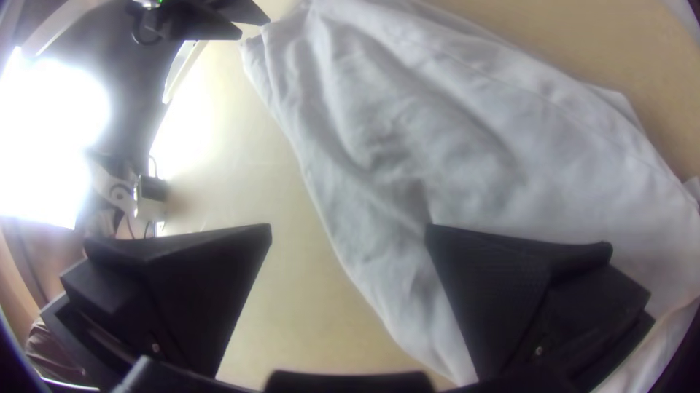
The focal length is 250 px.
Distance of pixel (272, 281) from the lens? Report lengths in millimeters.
189 mm
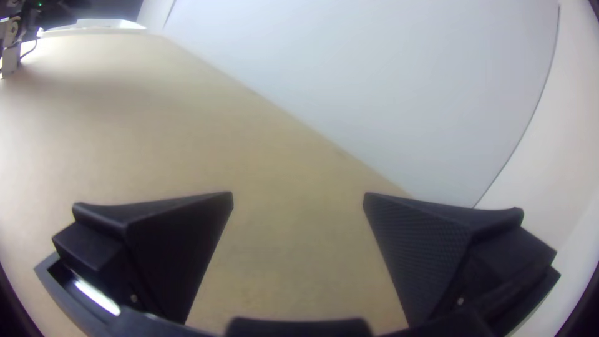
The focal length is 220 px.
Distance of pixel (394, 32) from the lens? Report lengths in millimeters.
596 mm
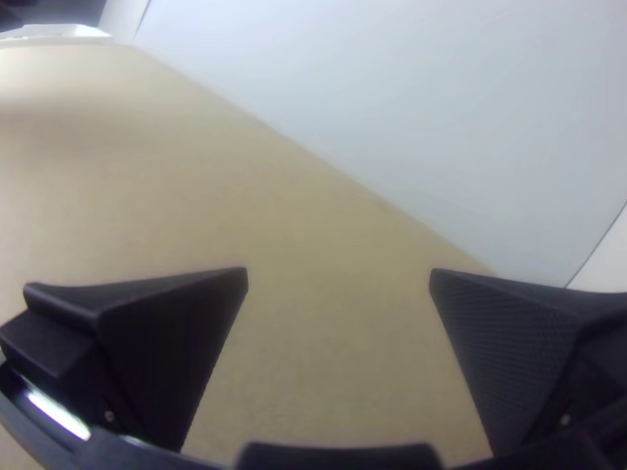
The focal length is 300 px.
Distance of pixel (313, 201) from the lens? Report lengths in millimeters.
418 mm
